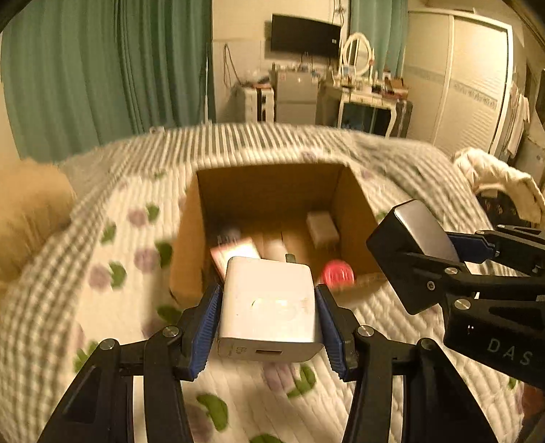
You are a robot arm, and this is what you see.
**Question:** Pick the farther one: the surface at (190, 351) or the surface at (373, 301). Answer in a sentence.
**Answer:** Checking the surface at (190, 351) against the surface at (373, 301), the farther from the camera turns out to be the surface at (373, 301).

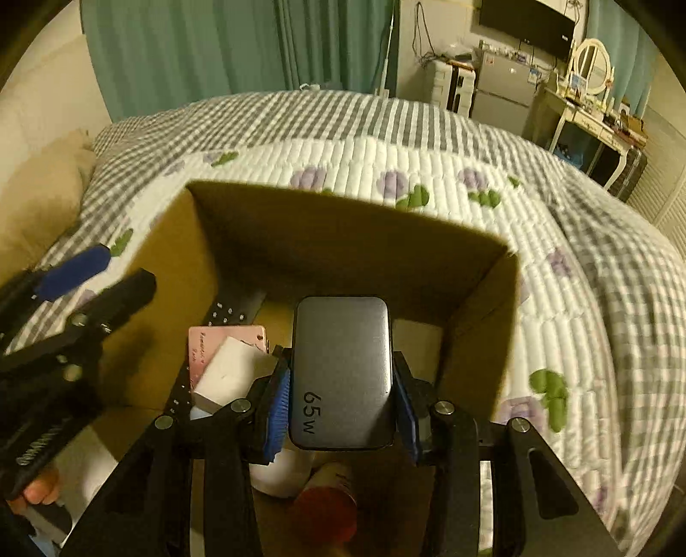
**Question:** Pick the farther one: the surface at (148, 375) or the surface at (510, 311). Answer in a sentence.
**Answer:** Checking the surface at (148, 375) against the surface at (510, 311), the farther from the camera turns out to be the surface at (148, 375).

